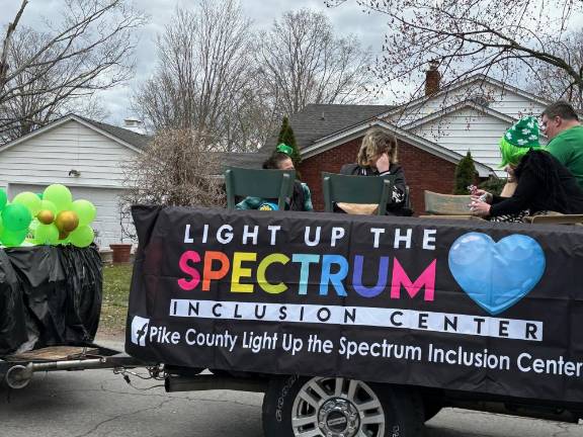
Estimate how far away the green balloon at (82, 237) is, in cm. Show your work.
Edge pixels: (68, 236), (94, 236)
Physical span ≈ 22.4 cm
Span in pixels = 94 - 68 = 26 px
Focal length ≈ 680 px
Depth = focal length * physical span / span in pixels = 680 * 22.4 / 26 = 585.8 cm
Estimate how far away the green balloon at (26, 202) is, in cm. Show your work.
Edge pixels: (16, 195), (38, 211)
Physical span ≈ 23.0 cm
Span in pixels = sqrt((38 - 16)^2 + (211 - 195)^2) = 27 px
Depth = focal length * physical span / span in pixels = 680 * 23.0 / 27 = 579.3 cm
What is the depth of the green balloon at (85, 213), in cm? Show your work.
Edge pixels: (83, 199), (83, 225)
Physical span ≈ 22.0 cm
Span in pixels = 225 - 199 = 26 px
Depth = focal length * physical span / span in pixels = 680 * 22.0 / 26 = 575.4 cm
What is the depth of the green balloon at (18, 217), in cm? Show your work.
Edge pixels: (0, 217), (32, 217)
Physical span ≈ 24.8 cm
Span in pixels = 32 - 0 = 32 px
Depth = focal length * physical span / span in pixels = 680 * 24.8 / 32 = 527.0 cm
